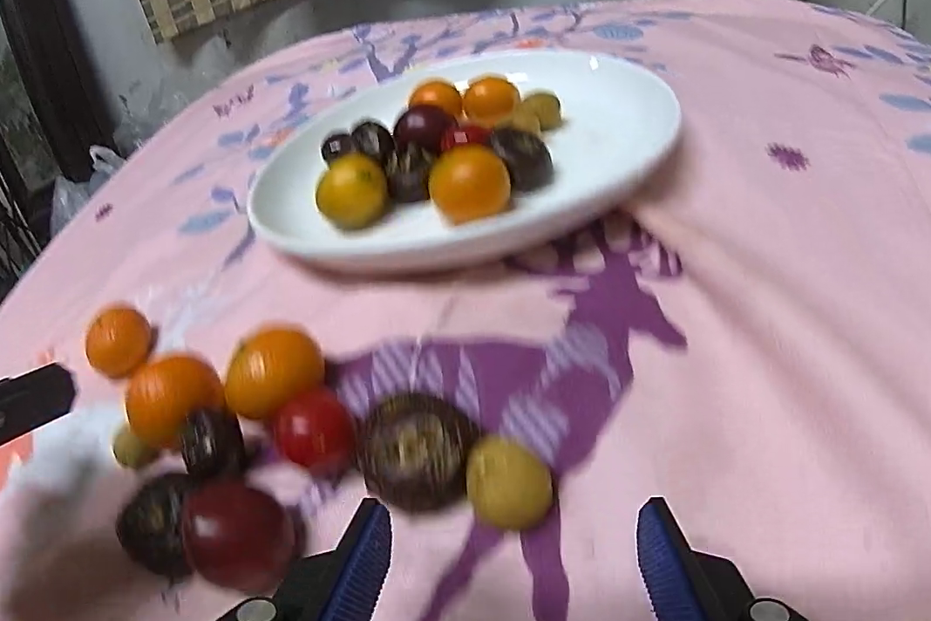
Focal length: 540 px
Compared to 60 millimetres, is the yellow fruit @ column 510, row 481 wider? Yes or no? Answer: No
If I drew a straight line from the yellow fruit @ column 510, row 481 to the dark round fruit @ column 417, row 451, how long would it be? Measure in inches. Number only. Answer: 1.3
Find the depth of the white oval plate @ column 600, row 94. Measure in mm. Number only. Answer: 316
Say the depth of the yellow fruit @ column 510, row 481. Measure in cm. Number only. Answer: 15.0
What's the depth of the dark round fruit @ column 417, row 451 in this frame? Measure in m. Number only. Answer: 0.163
